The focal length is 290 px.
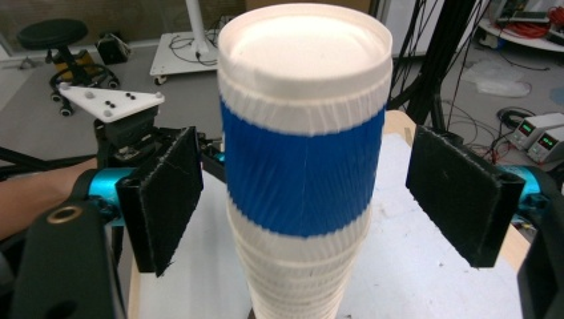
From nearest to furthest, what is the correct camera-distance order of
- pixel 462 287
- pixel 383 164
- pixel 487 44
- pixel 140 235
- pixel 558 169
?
pixel 140 235
pixel 462 287
pixel 383 164
pixel 558 169
pixel 487 44

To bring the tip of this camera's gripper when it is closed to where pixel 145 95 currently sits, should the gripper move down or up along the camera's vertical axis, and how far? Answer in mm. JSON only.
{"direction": "up", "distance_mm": 73}

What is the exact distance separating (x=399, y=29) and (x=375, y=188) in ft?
6.129

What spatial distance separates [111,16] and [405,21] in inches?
82.97

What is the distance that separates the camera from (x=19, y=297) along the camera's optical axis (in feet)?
0.151

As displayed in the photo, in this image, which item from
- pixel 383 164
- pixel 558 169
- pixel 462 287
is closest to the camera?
pixel 462 287

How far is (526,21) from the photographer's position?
221.5 centimetres

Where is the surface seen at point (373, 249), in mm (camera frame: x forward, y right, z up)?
(422, 134, -132)

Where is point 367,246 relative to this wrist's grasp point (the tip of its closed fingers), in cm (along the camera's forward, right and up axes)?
(31.2, 11.8, -12.0)

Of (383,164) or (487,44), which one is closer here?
(383,164)

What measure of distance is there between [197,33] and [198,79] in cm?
34.0

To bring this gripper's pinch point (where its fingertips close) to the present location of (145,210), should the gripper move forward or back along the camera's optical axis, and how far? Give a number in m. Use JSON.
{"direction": "back", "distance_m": 0.040}

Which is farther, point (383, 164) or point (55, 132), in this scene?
point (55, 132)

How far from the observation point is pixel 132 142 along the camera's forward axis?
0.989 feet

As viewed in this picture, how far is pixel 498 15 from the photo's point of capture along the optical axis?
2.332 m

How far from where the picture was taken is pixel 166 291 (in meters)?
0.382

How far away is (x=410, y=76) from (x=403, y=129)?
5.460 feet

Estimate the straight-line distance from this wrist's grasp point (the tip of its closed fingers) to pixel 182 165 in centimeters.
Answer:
4.5

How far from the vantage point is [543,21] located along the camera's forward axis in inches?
85.04

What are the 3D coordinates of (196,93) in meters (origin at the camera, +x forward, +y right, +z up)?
(1.848, -0.547, 0.422)

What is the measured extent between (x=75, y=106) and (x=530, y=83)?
3.003m

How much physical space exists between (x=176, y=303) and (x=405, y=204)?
0.375 meters

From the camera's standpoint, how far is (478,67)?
2135 mm

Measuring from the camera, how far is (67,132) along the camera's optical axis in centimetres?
157.3

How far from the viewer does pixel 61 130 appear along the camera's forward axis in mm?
1581

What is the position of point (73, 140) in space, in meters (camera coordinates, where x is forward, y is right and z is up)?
(1.522, -1.104, 0.102)

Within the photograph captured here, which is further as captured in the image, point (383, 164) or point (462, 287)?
point (383, 164)
